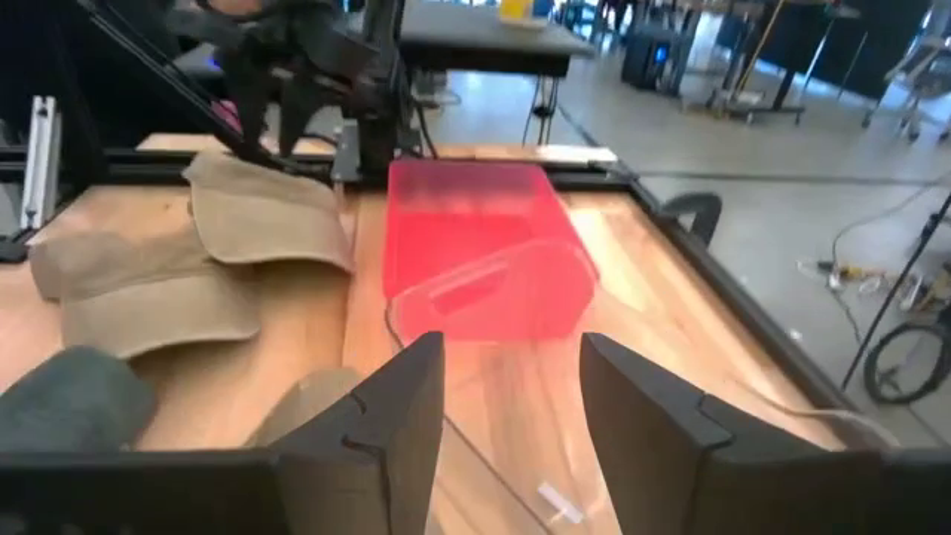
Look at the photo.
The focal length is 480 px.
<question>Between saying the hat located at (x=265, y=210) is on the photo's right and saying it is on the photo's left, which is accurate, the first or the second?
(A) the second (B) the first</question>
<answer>A</answer>
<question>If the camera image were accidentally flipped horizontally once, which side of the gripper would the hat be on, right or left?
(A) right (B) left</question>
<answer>A</answer>
